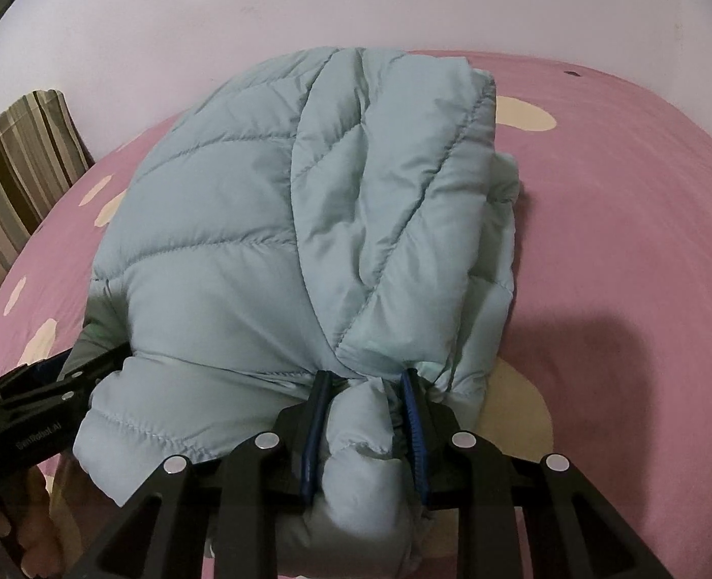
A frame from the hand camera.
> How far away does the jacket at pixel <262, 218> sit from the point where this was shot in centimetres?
~12.0cm
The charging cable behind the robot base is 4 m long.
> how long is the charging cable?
4 m
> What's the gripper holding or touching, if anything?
A pale blue-green quilted garment
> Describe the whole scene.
A pale blue-green quilted, puffy garment sits on a pink surface with cream spots, with black gripper fingers at the bottom of the frame. A plain pale wall is behind it, and some striped fabric shows at the left edge. Part of a hand and another black piece of hardware are visible at the lower left.
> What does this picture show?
A black two-finger gripper pinching a pale blue-green quilted garment on a pink surface with cream spots.
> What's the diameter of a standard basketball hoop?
18 inches (about 46 cm)
